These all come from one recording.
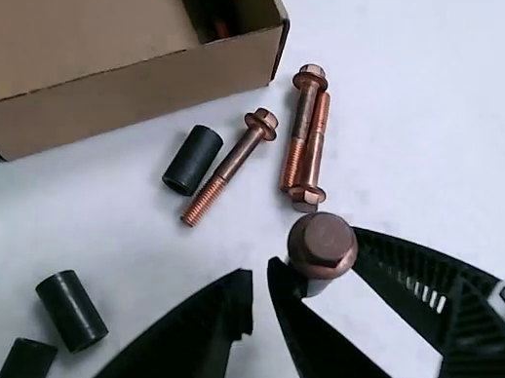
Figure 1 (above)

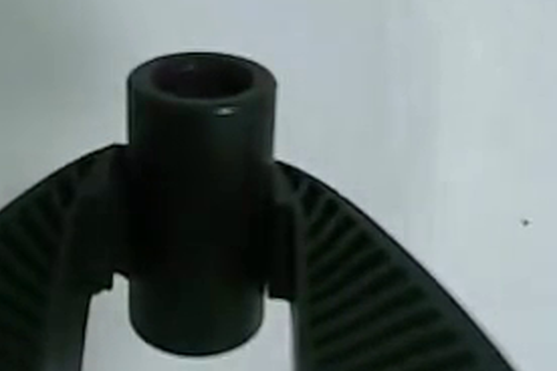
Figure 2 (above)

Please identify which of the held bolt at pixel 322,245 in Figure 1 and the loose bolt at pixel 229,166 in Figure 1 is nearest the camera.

the held bolt

